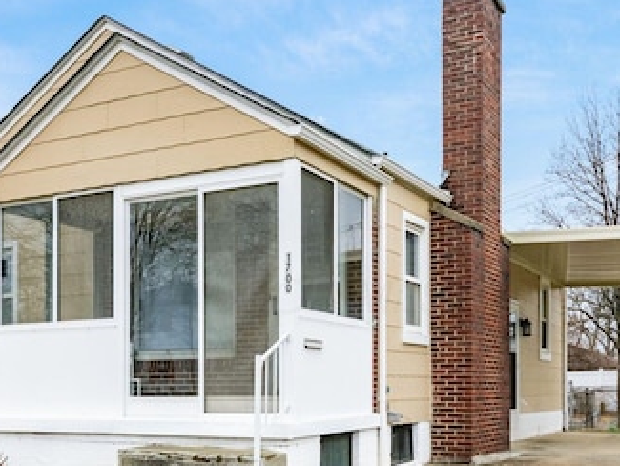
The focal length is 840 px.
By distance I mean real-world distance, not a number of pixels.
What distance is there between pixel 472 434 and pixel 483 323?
4.39 ft

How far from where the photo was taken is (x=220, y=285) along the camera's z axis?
761 centimetres

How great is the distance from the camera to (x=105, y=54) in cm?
864

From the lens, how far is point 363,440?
8.24m

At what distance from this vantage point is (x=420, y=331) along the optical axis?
9.75 m

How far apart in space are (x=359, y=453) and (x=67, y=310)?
3280mm

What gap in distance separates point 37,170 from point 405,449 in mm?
5006

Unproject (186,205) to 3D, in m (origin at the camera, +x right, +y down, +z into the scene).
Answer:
(-1.16, -0.25, 7.96)

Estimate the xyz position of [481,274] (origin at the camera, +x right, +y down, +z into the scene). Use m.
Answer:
(2.08, 0.50, 10.12)

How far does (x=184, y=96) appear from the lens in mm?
8095

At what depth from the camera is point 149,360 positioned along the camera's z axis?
793 cm

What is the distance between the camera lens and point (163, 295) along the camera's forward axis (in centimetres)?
792

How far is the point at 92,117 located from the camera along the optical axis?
28.5ft

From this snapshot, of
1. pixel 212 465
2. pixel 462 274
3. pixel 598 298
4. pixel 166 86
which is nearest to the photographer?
pixel 212 465

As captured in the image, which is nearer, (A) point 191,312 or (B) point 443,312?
(A) point 191,312

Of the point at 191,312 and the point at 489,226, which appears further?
the point at 489,226

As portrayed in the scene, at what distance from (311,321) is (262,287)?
1.75 feet

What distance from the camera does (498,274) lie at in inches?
428

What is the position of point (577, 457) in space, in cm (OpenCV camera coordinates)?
(340, 285, 1044)

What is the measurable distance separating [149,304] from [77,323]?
36.0 inches

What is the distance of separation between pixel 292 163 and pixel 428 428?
13.4 ft

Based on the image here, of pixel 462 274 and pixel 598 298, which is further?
pixel 598 298

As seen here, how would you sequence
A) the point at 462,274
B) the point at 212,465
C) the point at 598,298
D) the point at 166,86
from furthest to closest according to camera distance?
the point at 598,298
the point at 462,274
the point at 166,86
the point at 212,465
